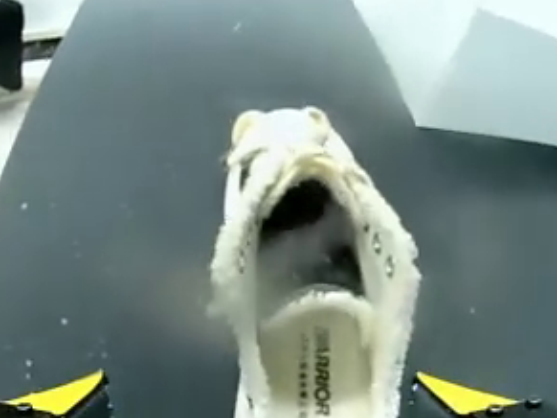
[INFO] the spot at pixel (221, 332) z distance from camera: 238 millimeters
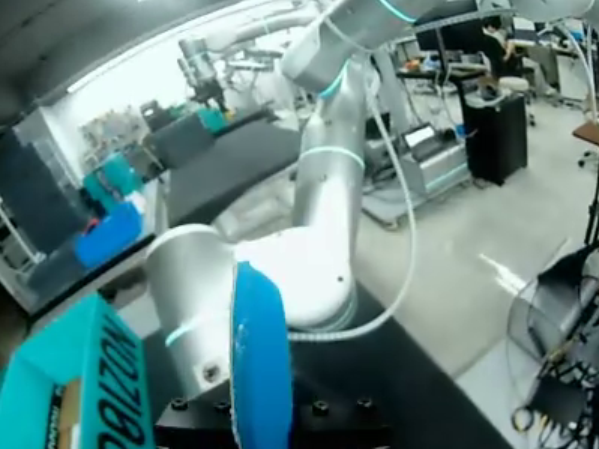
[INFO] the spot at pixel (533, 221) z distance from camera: 1477 millimeters
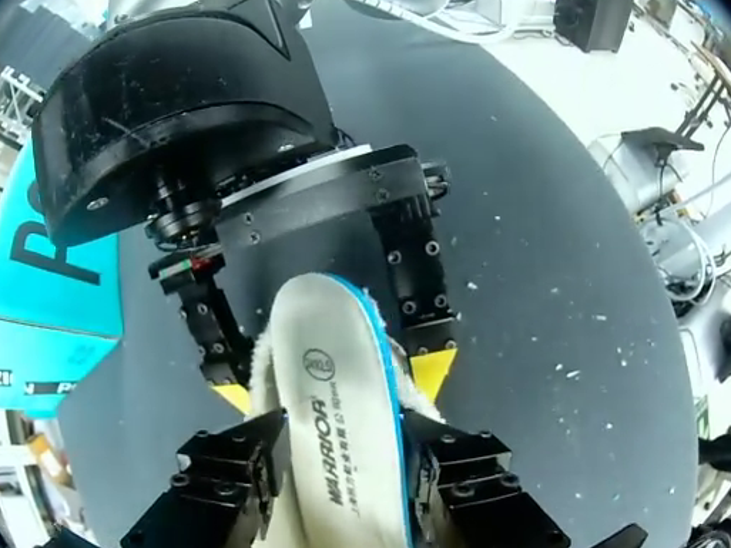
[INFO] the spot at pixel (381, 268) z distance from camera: 168 millimeters
